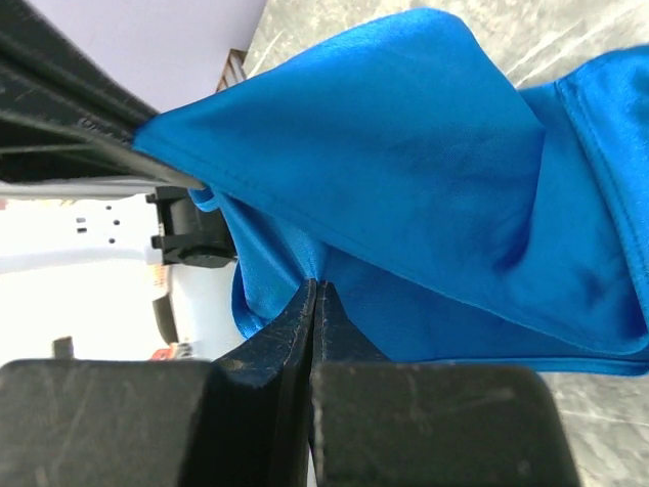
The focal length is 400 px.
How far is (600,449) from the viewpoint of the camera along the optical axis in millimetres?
223

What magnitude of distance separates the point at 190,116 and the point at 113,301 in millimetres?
2354

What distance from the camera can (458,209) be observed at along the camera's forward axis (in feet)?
0.573

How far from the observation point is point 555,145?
0.692 ft

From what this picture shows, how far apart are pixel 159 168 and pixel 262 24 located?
0.478 m

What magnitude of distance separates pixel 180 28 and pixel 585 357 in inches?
23.63

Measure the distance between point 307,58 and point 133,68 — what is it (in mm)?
542

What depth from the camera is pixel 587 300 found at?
7.69 inches

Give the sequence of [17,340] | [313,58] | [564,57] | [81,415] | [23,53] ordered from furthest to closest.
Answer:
1. [17,340]
2. [564,57]
3. [313,58]
4. [23,53]
5. [81,415]

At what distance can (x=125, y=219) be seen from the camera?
1.295ft

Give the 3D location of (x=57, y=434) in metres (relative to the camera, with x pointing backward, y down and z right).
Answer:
(-0.031, 0.015, -0.020)

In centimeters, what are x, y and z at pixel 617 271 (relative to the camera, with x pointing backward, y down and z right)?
(-19.3, 1.4, 14.5)

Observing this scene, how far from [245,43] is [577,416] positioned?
614 mm

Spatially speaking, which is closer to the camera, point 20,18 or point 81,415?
point 81,415

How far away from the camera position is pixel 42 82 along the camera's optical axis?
0.116 meters

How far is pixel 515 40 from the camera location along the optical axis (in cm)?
25.1

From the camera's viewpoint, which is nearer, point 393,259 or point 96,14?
point 393,259

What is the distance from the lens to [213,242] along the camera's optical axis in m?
0.416

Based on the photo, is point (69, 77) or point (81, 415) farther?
point (69, 77)

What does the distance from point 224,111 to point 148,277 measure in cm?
93.0

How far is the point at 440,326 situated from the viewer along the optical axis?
0.671 ft

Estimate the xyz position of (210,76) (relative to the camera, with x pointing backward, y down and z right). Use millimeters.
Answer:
(-637, -265, -181)

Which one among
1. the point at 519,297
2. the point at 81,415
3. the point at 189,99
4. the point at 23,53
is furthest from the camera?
the point at 189,99
